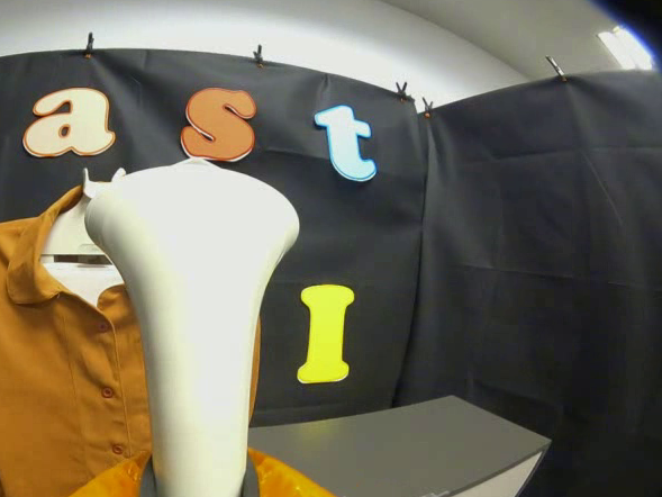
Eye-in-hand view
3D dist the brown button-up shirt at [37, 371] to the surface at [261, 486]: 391 millimetres
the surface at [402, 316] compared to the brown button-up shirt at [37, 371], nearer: the brown button-up shirt at [37, 371]
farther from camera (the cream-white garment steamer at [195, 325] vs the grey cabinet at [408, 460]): the grey cabinet
